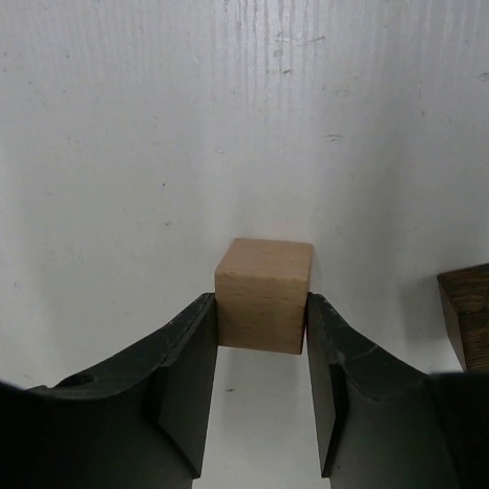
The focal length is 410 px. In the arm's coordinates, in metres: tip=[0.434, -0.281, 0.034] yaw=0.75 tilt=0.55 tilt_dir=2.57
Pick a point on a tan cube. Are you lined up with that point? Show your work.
Tan cube: pixel (263, 275)
Going straight down, the gripper lands at: (260, 302)
Gap right in the image ≈ 0.003 m
Gap up in the image ≈ 0.015 m
Image right, in the arm's axes = (cos(yaw), sin(yaw)) = (cos(0.75), sin(0.75)) = (0.732, 0.682)
Image up, in the arm's axes = (-sin(yaw), cos(yaw)) = (-0.682, 0.732)
Move = gap right × image right + gap up × image up = 0.003 × (0.732, 0.682) + 0.015 × (-0.682, 0.732) = (-0.008, 0.013) m
Target = tip + move = (0.434, -0.281) + (-0.008, 0.013) = (0.426, -0.268) m
Distance to move = √((-0.008)² + 0.013²) = 0.015 m
Lined up (within 0.02 m)? 0.015 < 0.02, so yes
